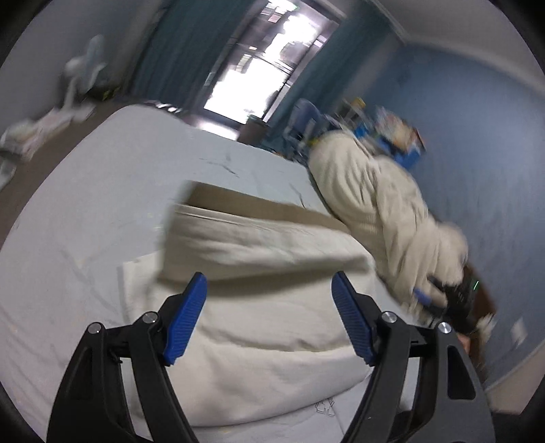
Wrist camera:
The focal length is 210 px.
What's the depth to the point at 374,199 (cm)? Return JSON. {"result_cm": 85.8}
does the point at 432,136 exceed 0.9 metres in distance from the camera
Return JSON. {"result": true}
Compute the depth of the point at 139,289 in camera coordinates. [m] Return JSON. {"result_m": 0.242}
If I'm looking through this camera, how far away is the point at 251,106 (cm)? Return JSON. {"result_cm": 237.7}
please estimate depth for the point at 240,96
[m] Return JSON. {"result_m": 2.277}
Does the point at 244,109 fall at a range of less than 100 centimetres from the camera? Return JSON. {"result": false}
